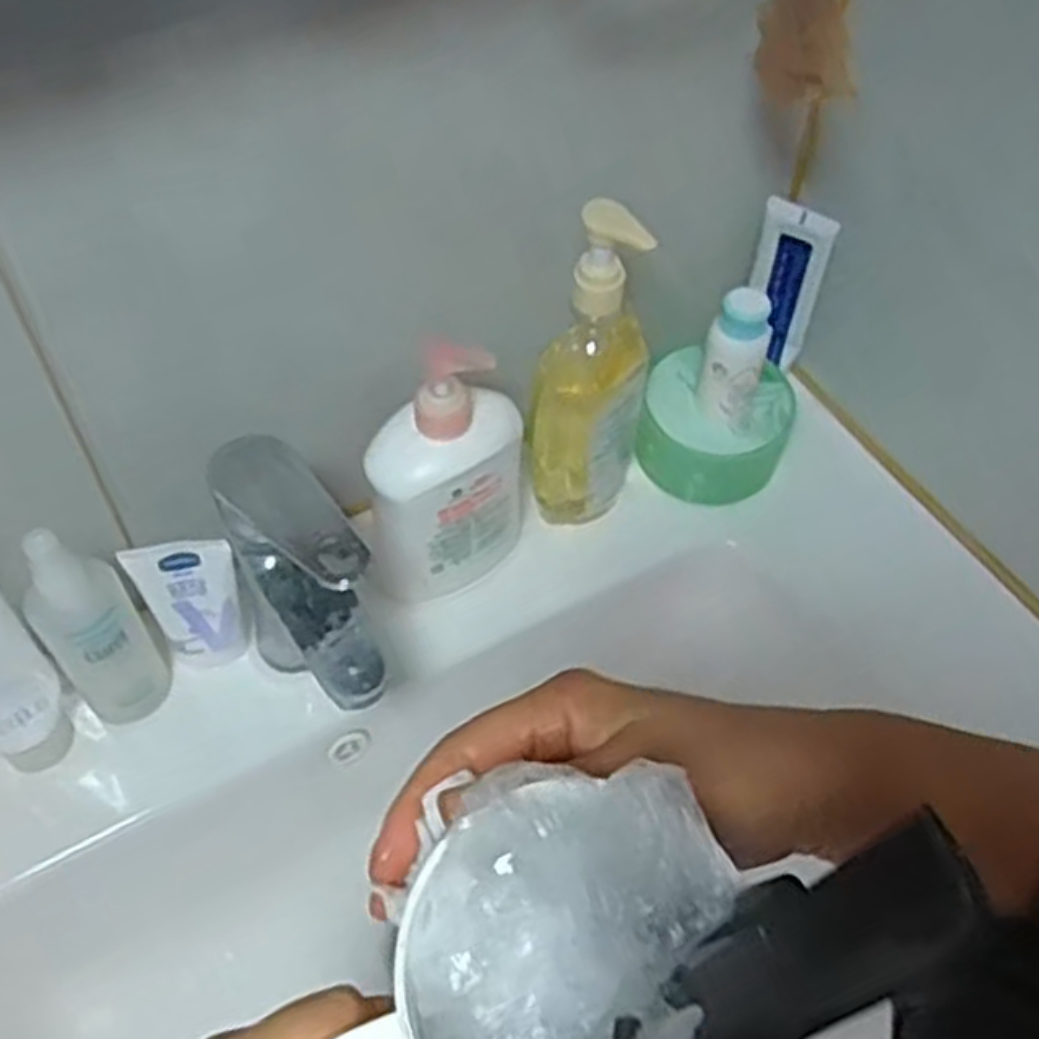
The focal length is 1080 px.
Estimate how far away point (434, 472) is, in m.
0.589
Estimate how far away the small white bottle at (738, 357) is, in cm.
66.2
